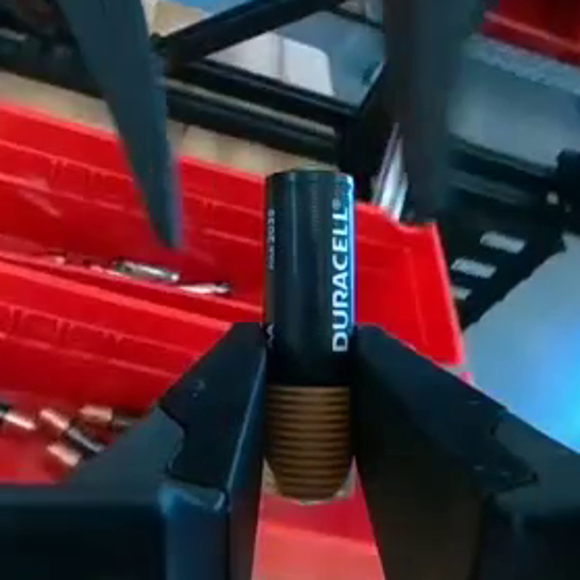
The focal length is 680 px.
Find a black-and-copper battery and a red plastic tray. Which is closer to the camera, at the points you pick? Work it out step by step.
Black-and-copper battery: at (310, 196), depth ≈ 10.2 cm
Red plastic tray: at (537, 19), depth ≈ 214.2 cm
Depths: 10.2 < 214.2
Closer: black-and-copper battery
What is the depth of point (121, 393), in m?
0.371
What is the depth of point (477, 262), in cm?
66.2
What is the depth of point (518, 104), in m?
2.385
